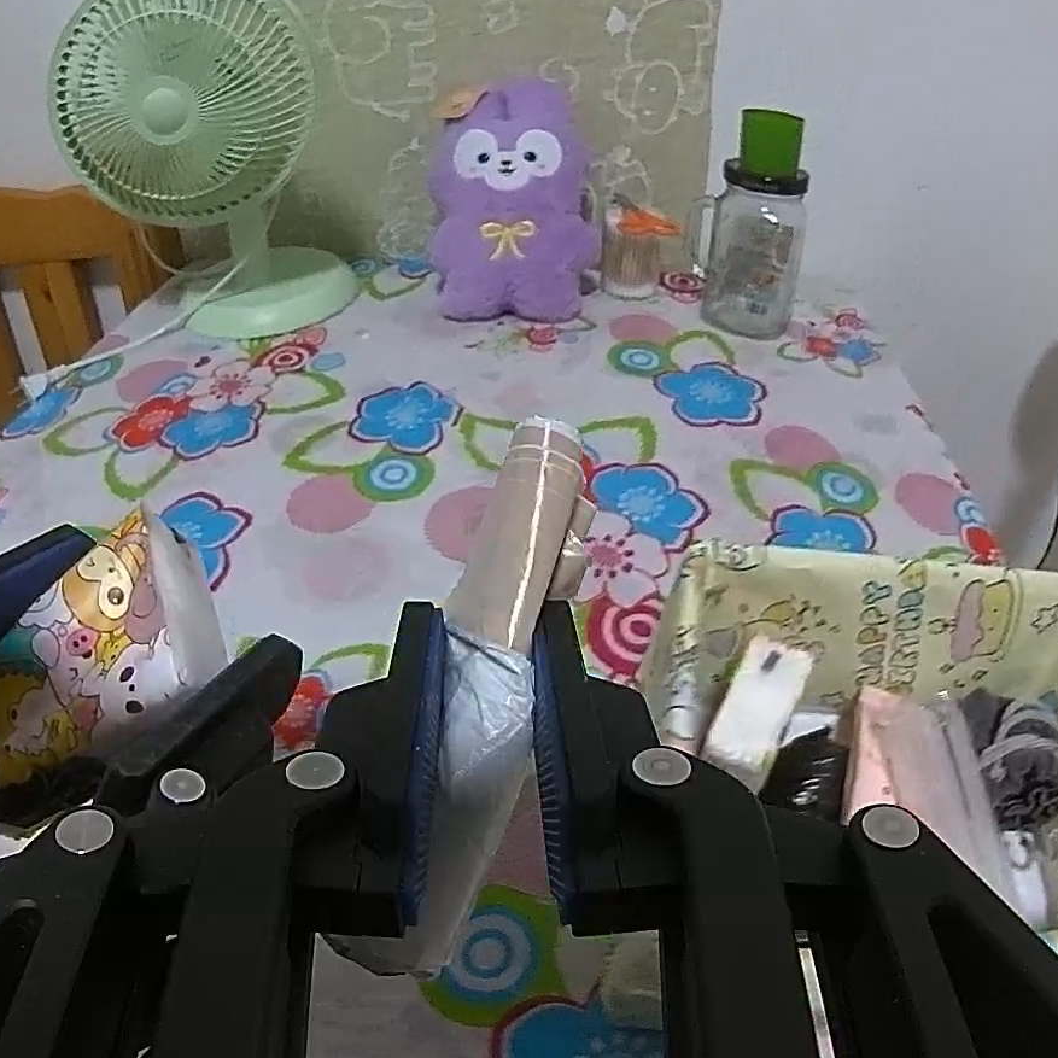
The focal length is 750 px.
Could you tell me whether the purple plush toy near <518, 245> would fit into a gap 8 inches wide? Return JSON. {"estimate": true}
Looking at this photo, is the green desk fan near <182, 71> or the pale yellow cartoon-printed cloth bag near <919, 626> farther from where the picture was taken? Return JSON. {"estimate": "green desk fan"}
